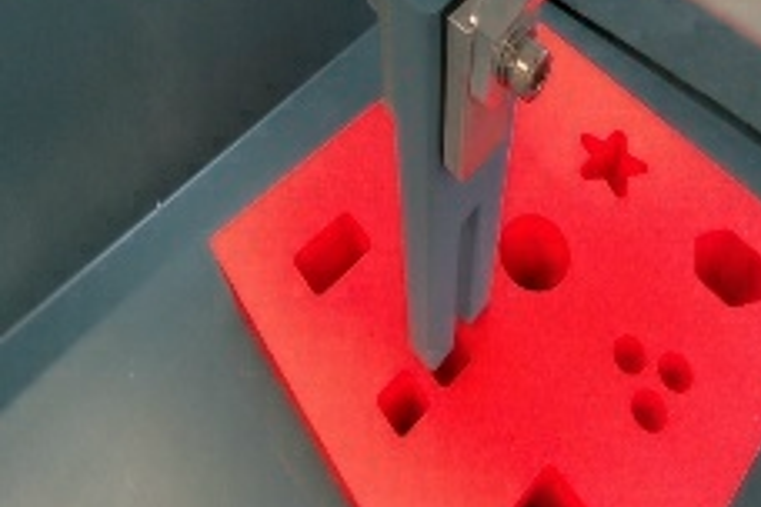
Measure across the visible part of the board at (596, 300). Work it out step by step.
True span ≈ 23.0 cm
Edge pixels: (354, 503), (736, 184)
Span in the image = √((736 − 354)² + (503 − 184)²) = 498 px
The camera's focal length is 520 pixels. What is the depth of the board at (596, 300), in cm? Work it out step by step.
Depth = focal length × true span ÷ span in the image = 520 × 23.0 ÷ 498 = 24.0 cm
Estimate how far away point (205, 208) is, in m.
0.339
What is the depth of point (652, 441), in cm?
21.6
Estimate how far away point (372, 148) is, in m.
0.294
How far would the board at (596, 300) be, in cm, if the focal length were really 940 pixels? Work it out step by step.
Depth = focal length × true span ÷ span in the image = 940 × 23.0 ÷ 498 = 43.4 cm
